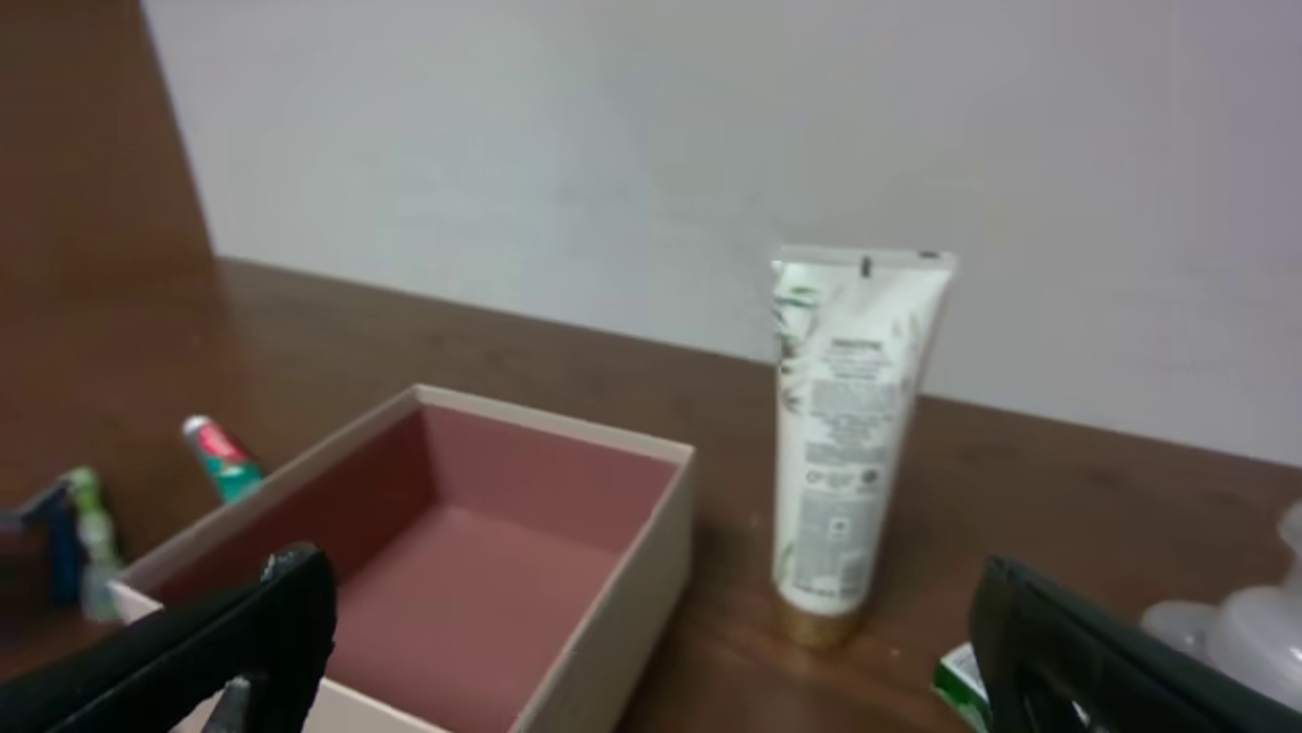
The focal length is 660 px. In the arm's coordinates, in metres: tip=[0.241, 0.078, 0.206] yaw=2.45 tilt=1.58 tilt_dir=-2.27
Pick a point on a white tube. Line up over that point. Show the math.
White tube: at (853, 438)
Going straight down, the gripper lands: below the image
Gap right in the image ≈ 0.091 m
Gap up in the image ≈ 0.185 m
Image right, in the arm's axes = (cos(yaw), sin(yaw)) = (cos(2.45), sin(2.45)) = (-0.770, 0.638)
Image up, in the arm's axes = (-sin(yaw), cos(yaw)) = (-0.638, -0.770)
Move = gap right × image right + gap up × image up = 0.091 × (-0.770, 0.638) + 0.185 × (-0.638, -0.770) = (-0.188, -0.084) m
Goal = tip + move = (0.241, 0.078) + (-0.188, -0.084) = (0.053, -0.006) m
Distance to move = √((-0.188)² + (-0.084)²) = 0.206 m
Lined up to begin with (within 0.02 m)? 0.206 ≥ 0.02, so no
